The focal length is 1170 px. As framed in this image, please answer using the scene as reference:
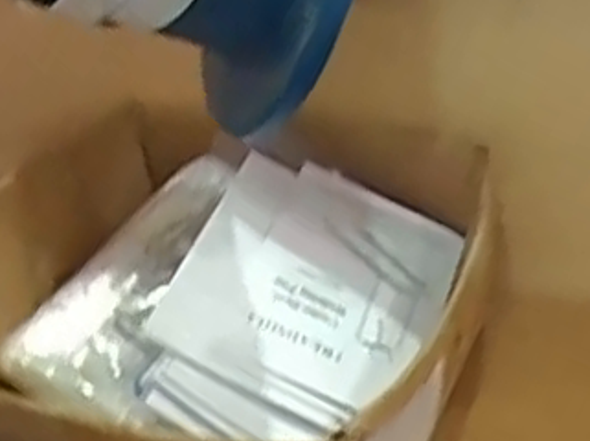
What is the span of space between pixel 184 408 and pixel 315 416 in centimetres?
8.4

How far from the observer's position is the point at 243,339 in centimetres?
77.7

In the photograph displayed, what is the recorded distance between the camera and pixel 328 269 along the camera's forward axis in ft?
2.752

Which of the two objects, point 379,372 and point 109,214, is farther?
point 109,214

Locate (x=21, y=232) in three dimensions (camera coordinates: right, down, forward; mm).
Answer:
(-216, 9, 919)

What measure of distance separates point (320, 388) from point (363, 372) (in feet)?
0.116

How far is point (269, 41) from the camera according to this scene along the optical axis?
0.726 metres

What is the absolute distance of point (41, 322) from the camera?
85.9cm

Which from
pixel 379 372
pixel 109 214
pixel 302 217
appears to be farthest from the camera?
pixel 109 214

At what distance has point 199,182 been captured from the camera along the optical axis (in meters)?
0.976

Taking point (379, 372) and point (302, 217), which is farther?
point (302, 217)

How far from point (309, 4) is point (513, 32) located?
0.313m

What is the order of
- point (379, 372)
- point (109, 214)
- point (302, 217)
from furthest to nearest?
point (109, 214) → point (302, 217) → point (379, 372)

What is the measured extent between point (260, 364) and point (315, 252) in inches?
4.62

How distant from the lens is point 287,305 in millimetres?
807

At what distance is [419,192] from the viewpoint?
93.5 centimetres

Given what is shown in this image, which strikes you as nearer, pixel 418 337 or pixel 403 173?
pixel 418 337

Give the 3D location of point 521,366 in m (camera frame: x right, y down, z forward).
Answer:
(0.180, 0.117, 0.931)

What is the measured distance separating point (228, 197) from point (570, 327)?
0.304m

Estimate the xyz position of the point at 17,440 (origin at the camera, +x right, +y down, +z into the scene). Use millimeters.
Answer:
(-170, 135, 710)

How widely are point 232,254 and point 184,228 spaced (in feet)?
0.322

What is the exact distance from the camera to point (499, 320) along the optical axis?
927mm

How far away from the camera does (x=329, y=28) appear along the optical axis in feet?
2.334
